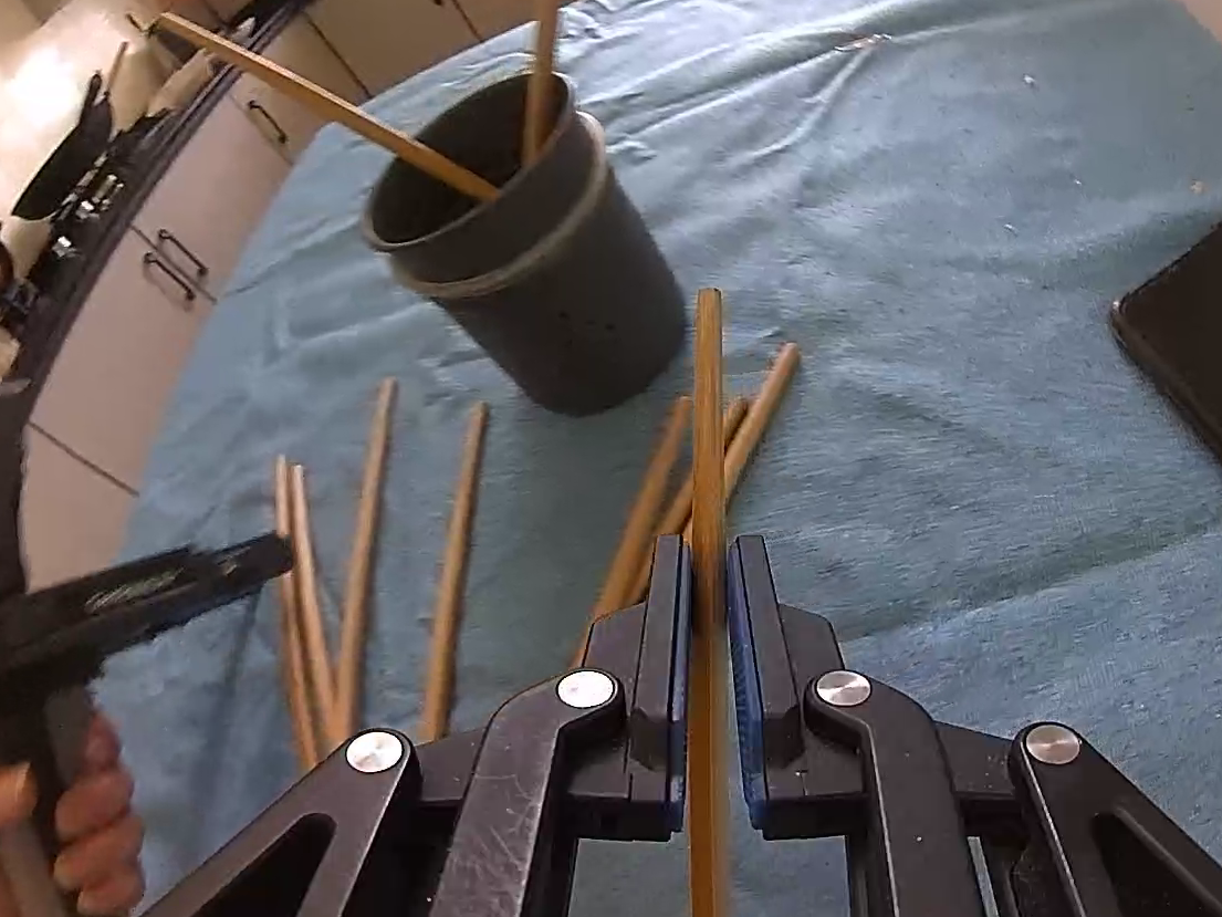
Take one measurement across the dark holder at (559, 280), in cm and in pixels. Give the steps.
Actual size ≈ 6.7 cm
Opposite edges: (453, 318), (622, 191)
Size in pixels = √((622 − 453)² + (318 − 191)²) = 211 px
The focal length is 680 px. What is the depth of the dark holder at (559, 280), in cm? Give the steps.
Distance from the camera = focal length × actual size / size in pixels = 680 × 6.7 / 211 = 21.6 cm
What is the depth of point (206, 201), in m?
1.003
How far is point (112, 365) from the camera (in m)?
0.781
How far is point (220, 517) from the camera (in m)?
0.309
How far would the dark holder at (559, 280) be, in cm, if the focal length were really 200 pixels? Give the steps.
Distance from the camera = focal length × actual size / size in pixels = 200 × 6.7 / 211 = 6.4 cm
